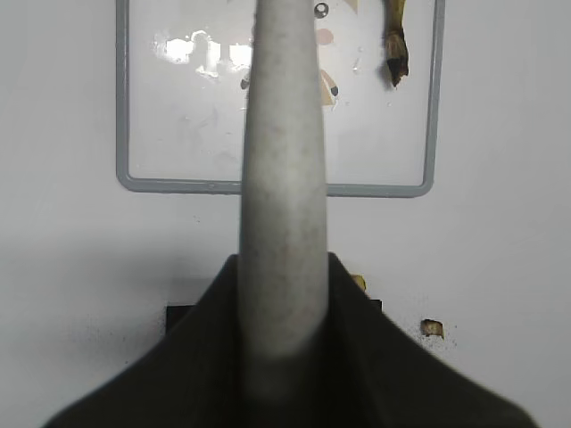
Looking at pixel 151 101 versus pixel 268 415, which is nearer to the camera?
pixel 268 415

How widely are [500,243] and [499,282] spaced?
0.101 ft

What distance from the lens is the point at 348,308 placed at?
8.9 cm

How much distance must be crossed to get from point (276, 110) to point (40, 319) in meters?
0.29

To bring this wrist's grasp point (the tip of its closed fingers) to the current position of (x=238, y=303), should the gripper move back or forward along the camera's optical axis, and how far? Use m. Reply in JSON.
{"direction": "back", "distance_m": 0.031}

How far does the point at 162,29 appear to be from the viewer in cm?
28.6

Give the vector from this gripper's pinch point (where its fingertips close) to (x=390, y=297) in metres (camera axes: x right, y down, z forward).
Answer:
(0.080, 0.051, 0.214)

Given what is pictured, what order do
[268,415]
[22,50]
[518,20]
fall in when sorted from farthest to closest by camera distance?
[518,20], [22,50], [268,415]

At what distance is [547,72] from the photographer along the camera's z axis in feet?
1.09

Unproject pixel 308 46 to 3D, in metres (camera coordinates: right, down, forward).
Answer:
(0.004, -0.031, 0.091)

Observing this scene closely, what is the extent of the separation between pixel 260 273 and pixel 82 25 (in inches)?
10.43

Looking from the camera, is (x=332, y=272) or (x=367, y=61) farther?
(x=367, y=61)

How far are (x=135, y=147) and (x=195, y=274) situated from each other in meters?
0.10

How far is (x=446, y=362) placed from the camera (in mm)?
349

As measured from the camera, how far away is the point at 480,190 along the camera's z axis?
336 mm

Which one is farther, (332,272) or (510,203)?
(510,203)

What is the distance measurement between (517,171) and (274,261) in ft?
1.02

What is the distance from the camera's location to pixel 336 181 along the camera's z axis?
31.4 cm

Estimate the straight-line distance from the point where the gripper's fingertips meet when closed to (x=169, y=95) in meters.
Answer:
0.21

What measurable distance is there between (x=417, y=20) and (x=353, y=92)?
0.219 ft

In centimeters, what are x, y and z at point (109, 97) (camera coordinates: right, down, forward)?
(-11.7, -6.6, 28.9)

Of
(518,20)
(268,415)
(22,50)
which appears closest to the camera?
(268,415)

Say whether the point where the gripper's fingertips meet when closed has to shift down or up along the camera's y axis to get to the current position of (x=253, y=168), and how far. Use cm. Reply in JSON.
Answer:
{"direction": "up", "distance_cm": 3.1}

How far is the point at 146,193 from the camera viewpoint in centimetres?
30.0

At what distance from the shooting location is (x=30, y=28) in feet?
0.91

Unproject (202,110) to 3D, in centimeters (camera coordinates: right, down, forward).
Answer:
(-5.7, -5.9, 29.5)

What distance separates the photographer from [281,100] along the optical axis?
3.41 inches
